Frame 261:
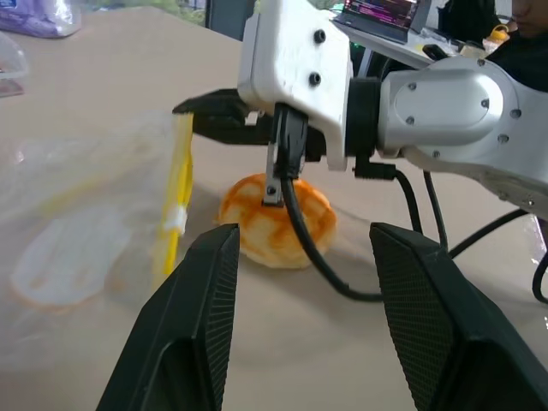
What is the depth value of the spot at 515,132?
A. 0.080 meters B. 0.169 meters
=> B. 0.169 meters
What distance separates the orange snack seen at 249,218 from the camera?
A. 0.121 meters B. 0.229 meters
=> B. 0.229 meters
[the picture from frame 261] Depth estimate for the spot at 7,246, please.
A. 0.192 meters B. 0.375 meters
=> A. 0.192 meters
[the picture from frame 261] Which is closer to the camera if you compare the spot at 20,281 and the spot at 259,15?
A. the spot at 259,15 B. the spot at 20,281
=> A. the spot at 259,15
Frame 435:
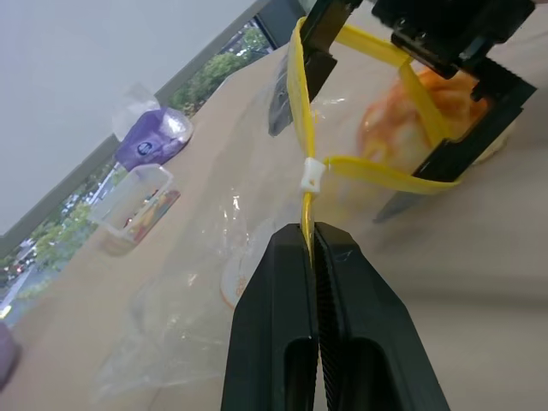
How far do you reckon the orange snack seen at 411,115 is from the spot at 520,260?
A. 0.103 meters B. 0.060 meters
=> A. 0.103 meters
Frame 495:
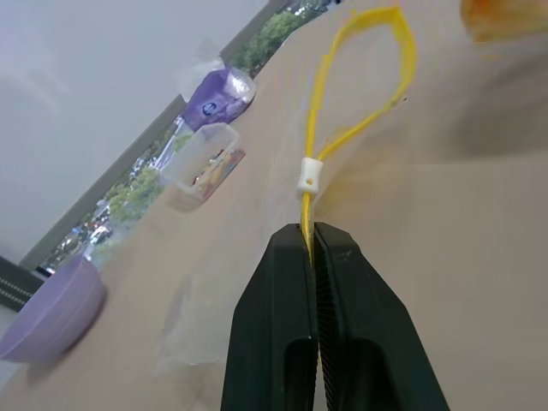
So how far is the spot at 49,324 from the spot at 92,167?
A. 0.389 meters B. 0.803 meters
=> A. 0.389 meters
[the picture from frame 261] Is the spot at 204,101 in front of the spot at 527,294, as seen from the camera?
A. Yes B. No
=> A. Yes
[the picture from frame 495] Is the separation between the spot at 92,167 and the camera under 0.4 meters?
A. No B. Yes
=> A. No
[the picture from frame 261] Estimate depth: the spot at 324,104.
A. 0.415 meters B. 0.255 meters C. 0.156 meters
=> C. 0.156 meters
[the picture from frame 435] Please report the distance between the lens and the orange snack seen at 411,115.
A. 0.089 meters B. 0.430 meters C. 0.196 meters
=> C. 0.196 meters
